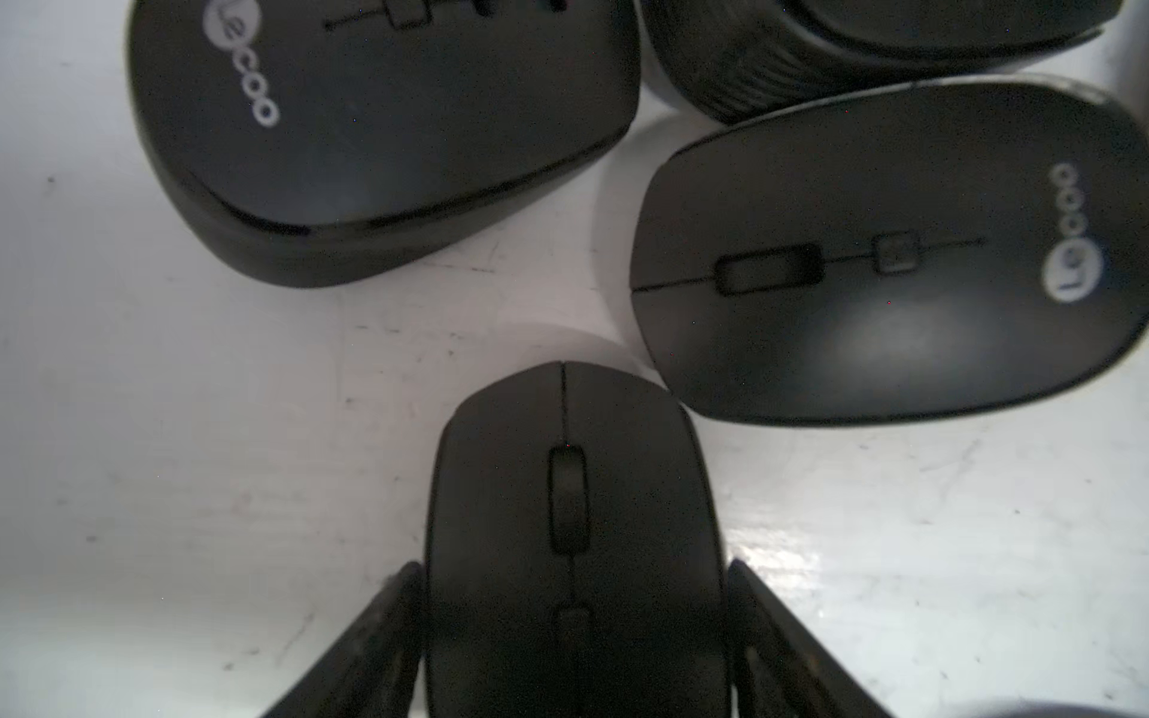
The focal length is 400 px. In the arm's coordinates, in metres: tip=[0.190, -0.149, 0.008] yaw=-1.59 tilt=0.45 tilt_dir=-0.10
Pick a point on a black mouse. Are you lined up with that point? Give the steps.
Black mouse: pixel (572, 435)
Where the gripper would land: (571, 579)
Error right in the picture ≈ -0.001 m
Error up in the picture ≈ 0.035 m
Picture right, in the arm's axes = (cos(yaw), sin(yaw)) = (cos(-1.59), sin(-1.59)) = (-0.019, -1.000)
Picture up, in the arm's axes = (-sin(yaw), cos(yaw)) = (1.000, -0.019)
Move = error right × picture right + error up × picture up = -0.001 × (-0.019, -1.000) + 0.035 × (1.000, -0.019) = (0.035, 0.000) m
Goal = tip + move = (0.190, -0.149) + (0.035, 0.000) = (0.225, -0.149) m
Length of the move = √(0.035² + 0.000²) = 0.035 m
Lined up (within 0.02 m)? 0.035 ≥ 0.02, so no
